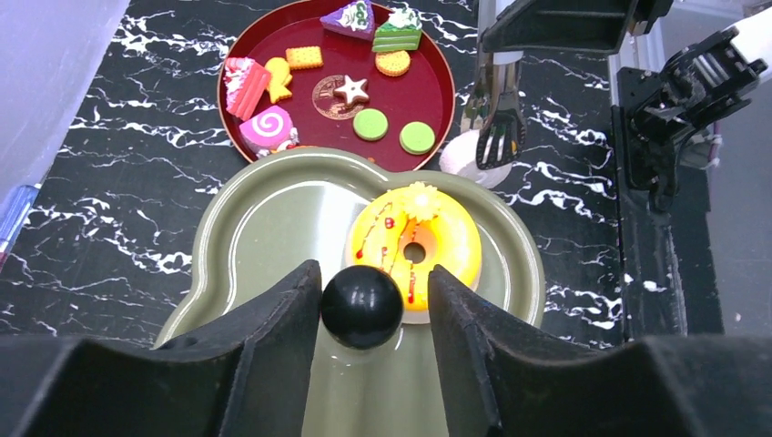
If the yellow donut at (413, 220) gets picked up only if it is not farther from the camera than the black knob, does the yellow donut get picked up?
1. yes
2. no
2. no
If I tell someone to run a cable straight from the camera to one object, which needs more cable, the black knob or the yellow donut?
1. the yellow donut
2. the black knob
1. the yellow donut
